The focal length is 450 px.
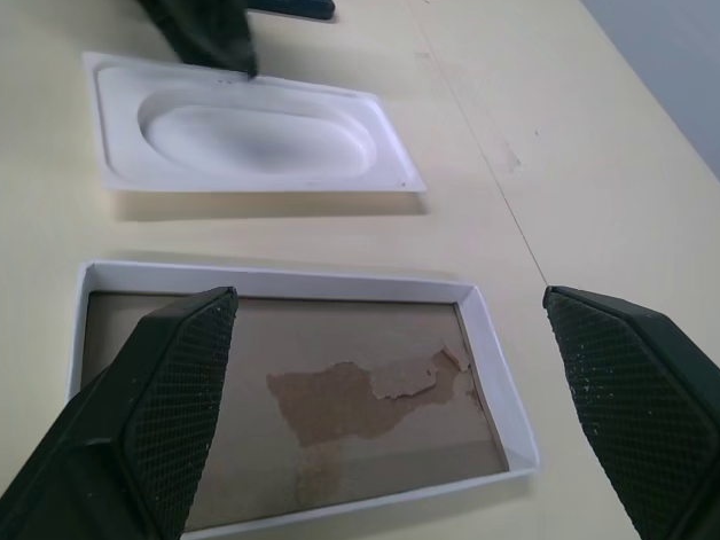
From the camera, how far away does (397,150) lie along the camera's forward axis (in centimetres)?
29.7

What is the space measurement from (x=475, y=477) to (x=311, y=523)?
0.078 metres

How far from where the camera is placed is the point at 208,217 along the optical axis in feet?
0.699

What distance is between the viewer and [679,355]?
0.219 ft

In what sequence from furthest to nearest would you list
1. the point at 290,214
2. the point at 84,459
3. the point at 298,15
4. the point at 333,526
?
the point at 298,15 → the point at 290,214 → the point at 333,526 → the point at 84,459

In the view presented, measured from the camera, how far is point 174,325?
0.071m

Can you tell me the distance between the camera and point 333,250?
0.233m

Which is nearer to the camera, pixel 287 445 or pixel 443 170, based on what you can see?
pixel 287 445

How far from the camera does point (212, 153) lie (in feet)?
0.772

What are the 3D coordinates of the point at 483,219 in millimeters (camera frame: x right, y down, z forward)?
(82, -34, 303)

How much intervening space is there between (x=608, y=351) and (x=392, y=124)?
0.271 m

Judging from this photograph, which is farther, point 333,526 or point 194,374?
point 333,526

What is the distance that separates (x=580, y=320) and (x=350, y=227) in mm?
170

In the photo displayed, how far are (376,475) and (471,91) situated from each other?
0.336 m

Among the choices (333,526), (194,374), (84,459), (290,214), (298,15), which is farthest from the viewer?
(298,15)

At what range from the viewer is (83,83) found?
22.5 centimetres

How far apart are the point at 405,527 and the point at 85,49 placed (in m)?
0.280

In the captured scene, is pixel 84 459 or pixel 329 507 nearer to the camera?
pixel 84 459

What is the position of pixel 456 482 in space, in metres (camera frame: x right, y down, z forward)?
(0.042, 0.091, 0.193)

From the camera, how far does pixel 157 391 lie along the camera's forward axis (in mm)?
63

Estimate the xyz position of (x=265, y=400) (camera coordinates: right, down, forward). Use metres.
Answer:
(-0.038, 0.052, 0.179)

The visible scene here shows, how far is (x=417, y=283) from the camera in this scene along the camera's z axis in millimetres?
231
